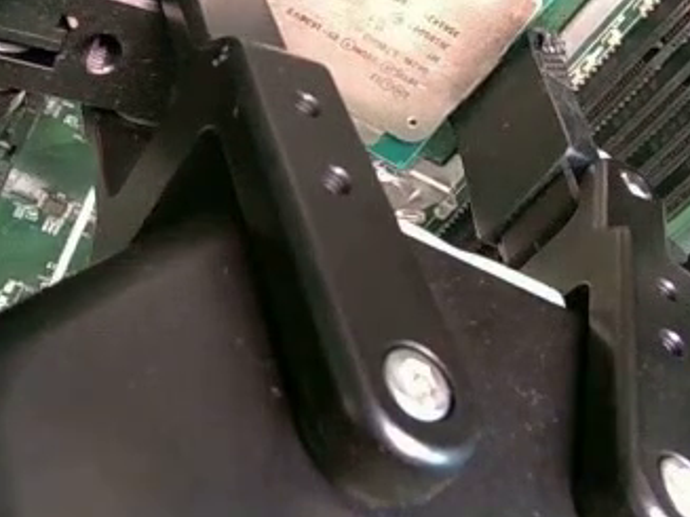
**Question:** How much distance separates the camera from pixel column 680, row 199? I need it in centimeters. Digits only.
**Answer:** 17.5

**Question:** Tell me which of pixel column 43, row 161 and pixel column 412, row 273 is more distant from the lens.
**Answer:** pixel column 43, row 161

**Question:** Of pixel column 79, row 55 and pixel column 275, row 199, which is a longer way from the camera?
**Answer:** pixel column 79, row 55

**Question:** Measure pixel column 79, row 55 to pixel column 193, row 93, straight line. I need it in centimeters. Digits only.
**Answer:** 1.9

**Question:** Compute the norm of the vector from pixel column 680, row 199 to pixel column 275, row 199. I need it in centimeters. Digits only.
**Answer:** 12.4

